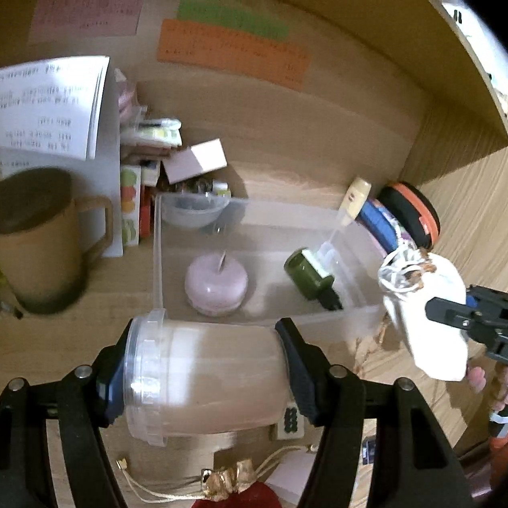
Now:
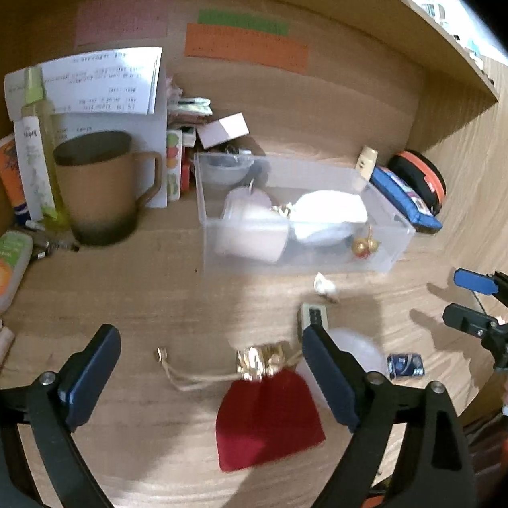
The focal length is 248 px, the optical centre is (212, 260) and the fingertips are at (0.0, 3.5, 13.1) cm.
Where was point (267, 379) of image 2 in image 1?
[234, 496]
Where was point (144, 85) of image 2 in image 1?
[82, 116]
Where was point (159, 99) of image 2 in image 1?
[107, 130]
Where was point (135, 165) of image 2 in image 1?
[79, 217]
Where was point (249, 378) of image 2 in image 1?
[214, 499]
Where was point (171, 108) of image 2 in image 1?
[128, 135]
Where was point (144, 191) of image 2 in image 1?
[93, 243]
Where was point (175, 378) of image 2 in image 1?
[138, 491]
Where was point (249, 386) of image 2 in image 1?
[215, 503]
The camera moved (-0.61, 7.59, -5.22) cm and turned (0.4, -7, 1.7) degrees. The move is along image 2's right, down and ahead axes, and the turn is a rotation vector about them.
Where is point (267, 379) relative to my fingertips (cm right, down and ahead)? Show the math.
Same point in image 1: (234, 496)
Lens distortion: too large to triangulate
Depth ≈ 15.6 cm
Right of the camera ≈ 3.8 cm
Down from the camera ≈ 8.4 cm
Offset = (right, down, depth) - fingertips = (3.8, 8.4, 15.6) - (0.0, 3.5, 13.1) = (3.8, 4.9, 2.5) cm
Between the fingers? no
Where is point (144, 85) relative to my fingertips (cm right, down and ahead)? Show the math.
Same point in image 1: (82, 116)
Lens distortion: too large to triangulate
Depth ≈ 18.4 cm
Right of the camera ≈ -6.3 cm
Down from the camera ≈ -16.4 cm
Offset = (right, down, depth) - fingertips = (-6.3, -16.4, 18.4) - (0.0, 3.5, 13.1) = (-6.3, -19.9, 5.3) cm
Between the fingers? no
